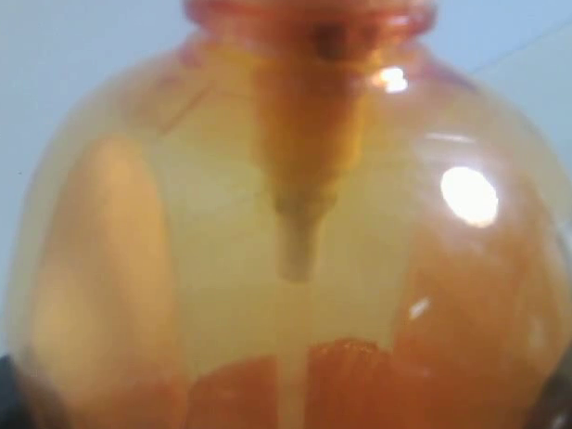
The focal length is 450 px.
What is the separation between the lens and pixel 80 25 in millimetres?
320

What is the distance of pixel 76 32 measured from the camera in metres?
0.322

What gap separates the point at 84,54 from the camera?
33.3 centimetres

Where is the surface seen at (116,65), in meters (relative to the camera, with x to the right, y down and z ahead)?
(-0.128, -0.113, 0.344)

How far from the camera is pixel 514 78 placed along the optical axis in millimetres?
414

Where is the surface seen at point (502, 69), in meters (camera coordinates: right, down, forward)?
(0.204, -0.137, 0.429)

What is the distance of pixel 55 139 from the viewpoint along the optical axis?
363 mm

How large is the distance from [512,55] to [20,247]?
485 millimetres

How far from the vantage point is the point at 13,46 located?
12.49 inches

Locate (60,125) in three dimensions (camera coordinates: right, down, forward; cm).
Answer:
(-17.6, -6.9, 35.8)

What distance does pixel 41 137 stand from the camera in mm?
362

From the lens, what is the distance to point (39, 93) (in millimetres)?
341

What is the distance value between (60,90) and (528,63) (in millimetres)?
405

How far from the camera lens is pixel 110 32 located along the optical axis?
32.8cm
